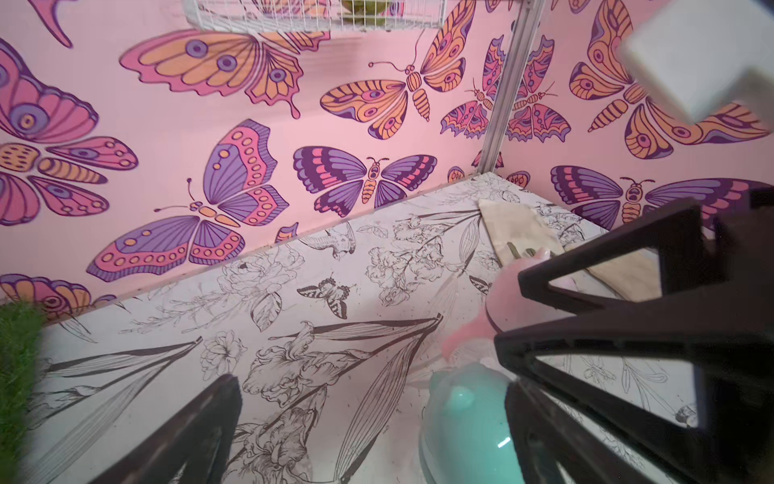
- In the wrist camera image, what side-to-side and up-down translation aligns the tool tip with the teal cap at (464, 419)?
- 4.8cm to the right, 5.8cm down.
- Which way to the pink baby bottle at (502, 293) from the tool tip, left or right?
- Right.
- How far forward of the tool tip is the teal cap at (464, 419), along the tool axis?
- 2.6cm.
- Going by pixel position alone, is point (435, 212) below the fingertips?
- No.
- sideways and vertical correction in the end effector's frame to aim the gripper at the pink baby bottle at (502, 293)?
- 11.1cm to the right, 5.9cm down.
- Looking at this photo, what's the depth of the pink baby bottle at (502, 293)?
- 23.5cm.
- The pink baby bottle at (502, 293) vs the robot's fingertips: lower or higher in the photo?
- Higher.
